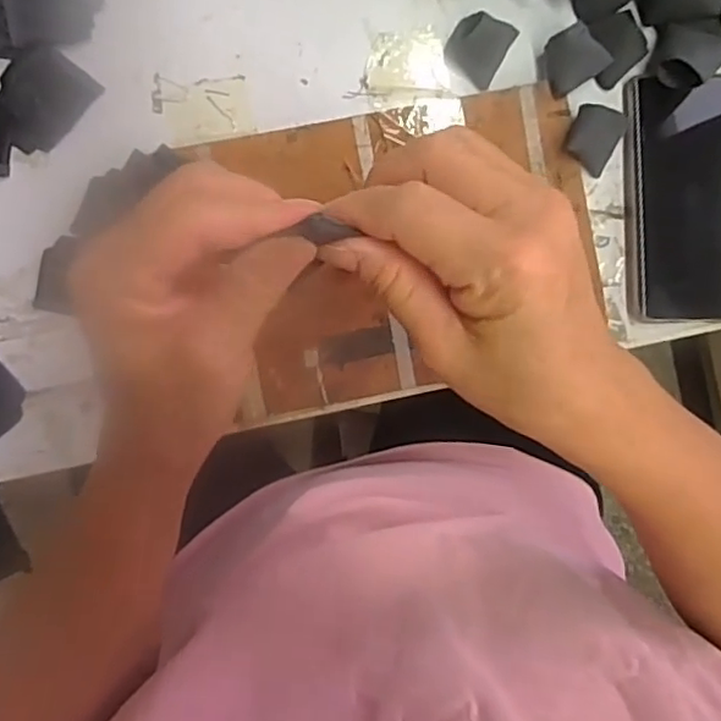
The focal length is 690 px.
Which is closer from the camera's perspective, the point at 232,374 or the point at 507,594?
the point at 232,374

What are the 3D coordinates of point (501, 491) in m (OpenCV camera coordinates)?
(0.095, 0.086, 0.475)

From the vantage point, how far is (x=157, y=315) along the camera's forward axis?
21.2 cm

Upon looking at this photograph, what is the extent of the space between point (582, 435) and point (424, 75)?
0.29 meters

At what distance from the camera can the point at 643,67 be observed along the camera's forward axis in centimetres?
43.3

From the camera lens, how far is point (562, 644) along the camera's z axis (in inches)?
11.69

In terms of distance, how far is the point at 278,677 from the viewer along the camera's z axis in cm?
29.0

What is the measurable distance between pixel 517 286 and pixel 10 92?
1.261 ft

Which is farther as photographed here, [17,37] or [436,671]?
[17,37]

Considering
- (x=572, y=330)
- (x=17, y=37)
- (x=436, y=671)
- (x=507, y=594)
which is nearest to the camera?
(x=572, y=330)

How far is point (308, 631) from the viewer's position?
310 millimetres

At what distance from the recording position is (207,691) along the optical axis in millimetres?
284

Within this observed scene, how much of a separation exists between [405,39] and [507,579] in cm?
32.8

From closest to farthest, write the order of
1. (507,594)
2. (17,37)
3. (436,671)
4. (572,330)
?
1. (572,330)
2. (436,671)
3. (507,594)
4. (17,37)

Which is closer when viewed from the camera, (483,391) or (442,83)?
(483,391)

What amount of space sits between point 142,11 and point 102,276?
297 mm

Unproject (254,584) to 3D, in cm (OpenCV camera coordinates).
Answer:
(-4.9, 10.2, 33.5)

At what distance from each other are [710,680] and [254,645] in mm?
180

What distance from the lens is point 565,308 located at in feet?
0.68

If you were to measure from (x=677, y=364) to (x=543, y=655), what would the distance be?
1073mm

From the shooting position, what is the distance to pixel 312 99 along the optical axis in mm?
433

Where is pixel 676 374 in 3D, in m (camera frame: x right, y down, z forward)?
(0.558, 0.021, 1.222)

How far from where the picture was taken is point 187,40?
16.74 inches
